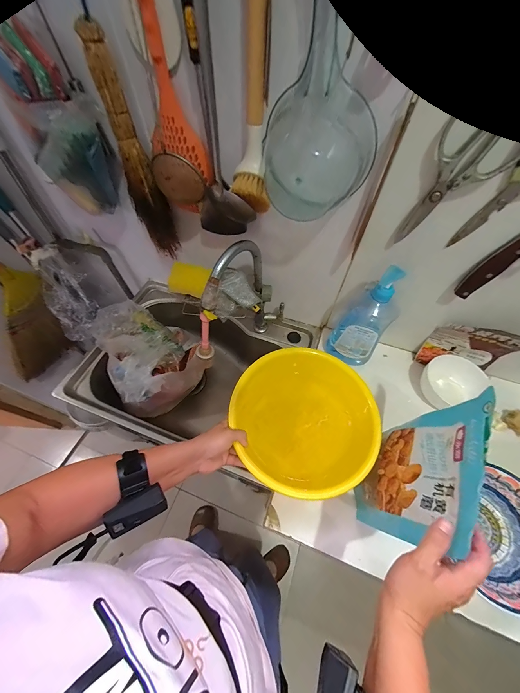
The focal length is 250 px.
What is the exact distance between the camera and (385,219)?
421 mm

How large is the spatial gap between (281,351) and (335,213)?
0.273 m

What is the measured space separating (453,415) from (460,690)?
5.385 feet

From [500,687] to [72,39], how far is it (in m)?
2.354

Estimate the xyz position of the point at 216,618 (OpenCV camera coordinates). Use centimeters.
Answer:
(-5.1, 32.1, 29.4)

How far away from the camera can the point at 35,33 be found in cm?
32.2

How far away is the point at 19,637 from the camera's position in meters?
0.164

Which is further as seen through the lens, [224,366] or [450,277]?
[224,366]

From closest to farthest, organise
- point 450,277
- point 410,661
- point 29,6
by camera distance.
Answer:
point 410,661, point 29,6, point 450,277

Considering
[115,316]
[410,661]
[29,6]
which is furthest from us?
[115,316]

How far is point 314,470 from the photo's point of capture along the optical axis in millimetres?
514

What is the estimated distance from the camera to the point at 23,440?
1.314m

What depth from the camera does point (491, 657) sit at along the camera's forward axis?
3.565 feet

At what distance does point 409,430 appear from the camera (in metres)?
0.439

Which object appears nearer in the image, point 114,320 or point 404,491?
point 404,491

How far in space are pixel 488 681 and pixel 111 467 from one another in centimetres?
185.5

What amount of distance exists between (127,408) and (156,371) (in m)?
0.125

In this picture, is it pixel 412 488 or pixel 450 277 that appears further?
pixel 450 277

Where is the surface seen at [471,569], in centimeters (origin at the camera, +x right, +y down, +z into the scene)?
(22.6, 23.7, 26.6)

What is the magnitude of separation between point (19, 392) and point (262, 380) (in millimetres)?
1035

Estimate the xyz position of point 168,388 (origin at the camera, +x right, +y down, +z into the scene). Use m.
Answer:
(-0.241, 0.111, 0.659)

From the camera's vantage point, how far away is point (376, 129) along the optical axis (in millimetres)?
323

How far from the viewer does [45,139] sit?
1.200 feet
